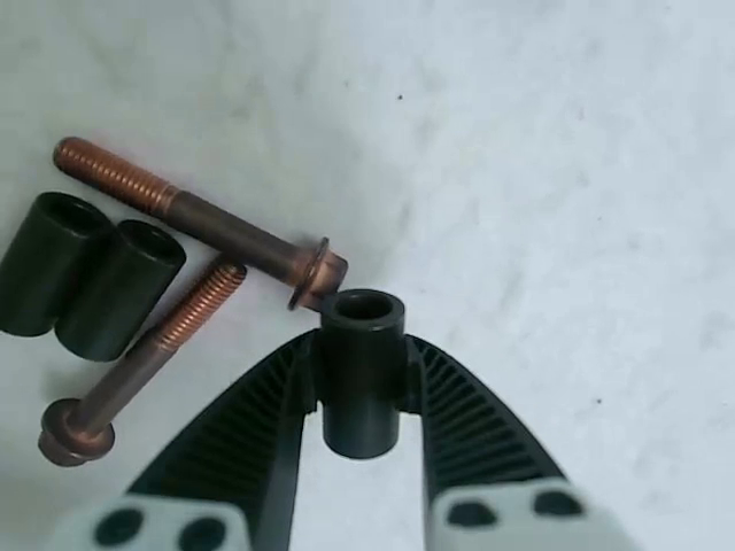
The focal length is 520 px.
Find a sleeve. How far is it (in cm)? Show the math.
Position in the image: (364, 396)
Edges: (361, 289), (361, 459)
Span in pixels = 459 - 289 = 170 px
Real span ~ 4.1 cm
Depth = focal length * real span / span in pixels = 520 * 4.1 / 170 = 12.5 cm
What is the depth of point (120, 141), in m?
0.128
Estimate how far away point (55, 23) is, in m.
0.119
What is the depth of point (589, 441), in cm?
16.2
